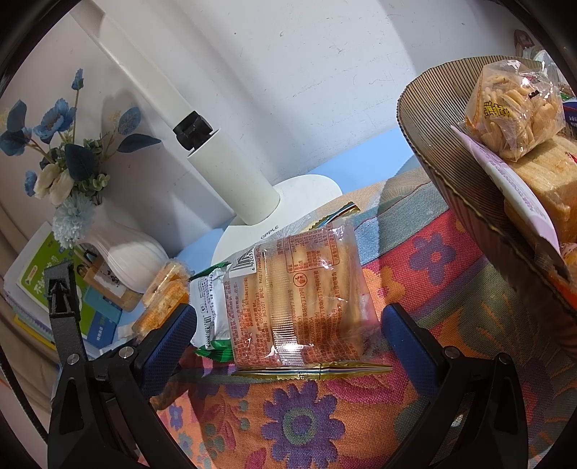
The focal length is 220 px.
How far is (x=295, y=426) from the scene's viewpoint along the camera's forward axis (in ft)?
0.287

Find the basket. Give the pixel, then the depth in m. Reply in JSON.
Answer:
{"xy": [465, 202], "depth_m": 0.040}

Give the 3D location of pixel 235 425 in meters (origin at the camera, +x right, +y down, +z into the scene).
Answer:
(-0.034, 0.118, 0.102)

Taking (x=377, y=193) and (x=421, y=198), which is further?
(x=377, y=193)

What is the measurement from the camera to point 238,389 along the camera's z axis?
0.400 ft

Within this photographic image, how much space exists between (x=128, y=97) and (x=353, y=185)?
0.964ft

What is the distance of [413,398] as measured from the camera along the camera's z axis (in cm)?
6.8

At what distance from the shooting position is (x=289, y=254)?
10.2 centimetres

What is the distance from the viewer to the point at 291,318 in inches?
3.71

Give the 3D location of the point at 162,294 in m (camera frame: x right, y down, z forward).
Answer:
(-0.131, 0.056, 0.200)

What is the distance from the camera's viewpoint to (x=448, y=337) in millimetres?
76

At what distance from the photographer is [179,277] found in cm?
25.7

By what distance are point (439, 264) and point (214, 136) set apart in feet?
0.643

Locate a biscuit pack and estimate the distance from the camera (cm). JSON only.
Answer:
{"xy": [303, 299], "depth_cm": 9.4}

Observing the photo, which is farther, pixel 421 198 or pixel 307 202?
pixel 307 202

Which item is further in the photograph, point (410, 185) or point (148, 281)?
point (148, 281)

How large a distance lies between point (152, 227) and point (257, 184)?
0.767ft

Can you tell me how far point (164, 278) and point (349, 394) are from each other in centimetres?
24.7

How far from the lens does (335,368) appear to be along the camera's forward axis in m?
0.090
